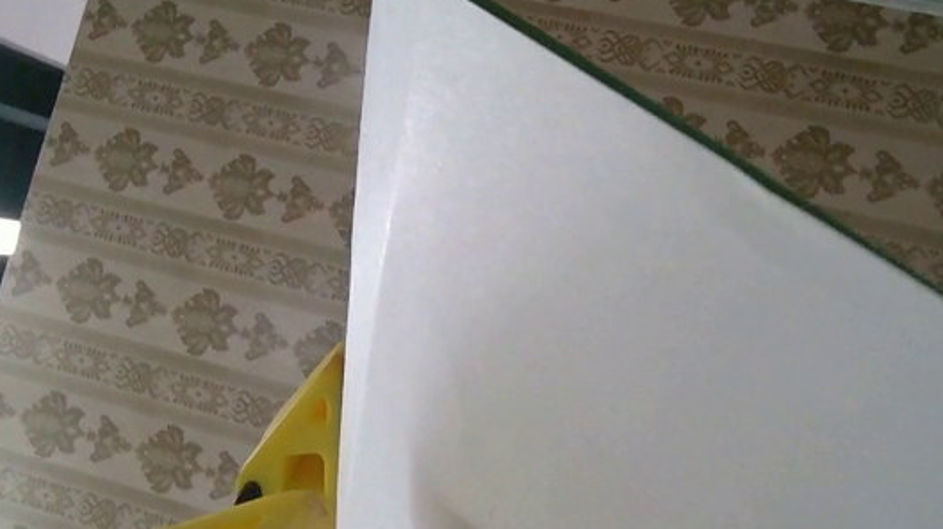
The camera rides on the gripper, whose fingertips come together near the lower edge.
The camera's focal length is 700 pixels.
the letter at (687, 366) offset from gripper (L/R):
right: 1.6 cm
